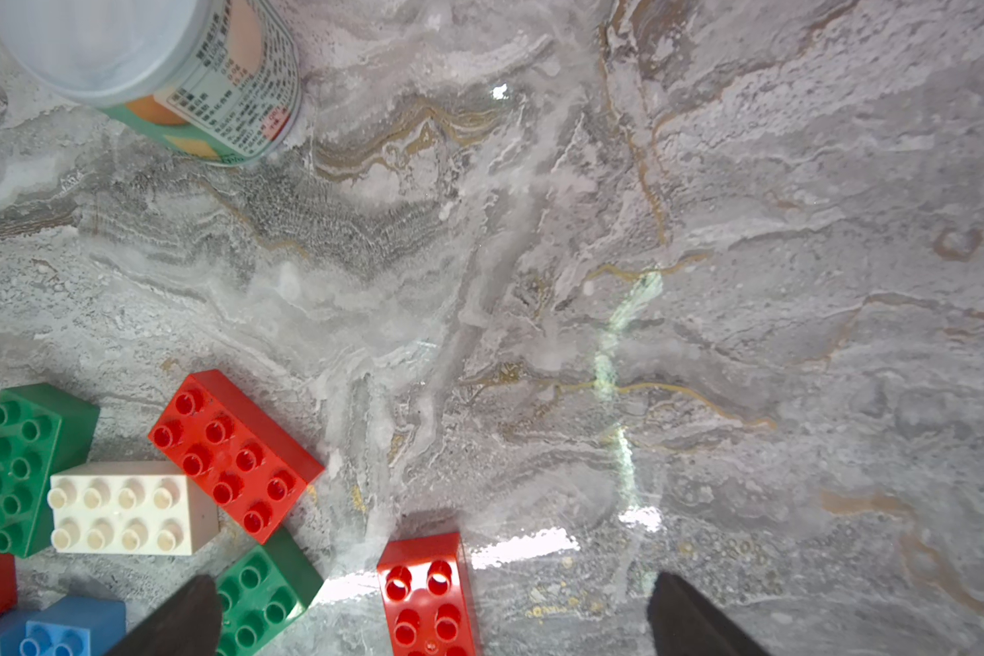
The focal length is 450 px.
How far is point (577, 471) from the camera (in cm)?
17.8
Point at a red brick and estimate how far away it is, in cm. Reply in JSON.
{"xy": [434, 651], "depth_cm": 16.9}
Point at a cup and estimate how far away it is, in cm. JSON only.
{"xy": [180, 63], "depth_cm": 12.5}
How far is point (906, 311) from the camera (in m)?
0.159
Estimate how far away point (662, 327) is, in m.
0.171
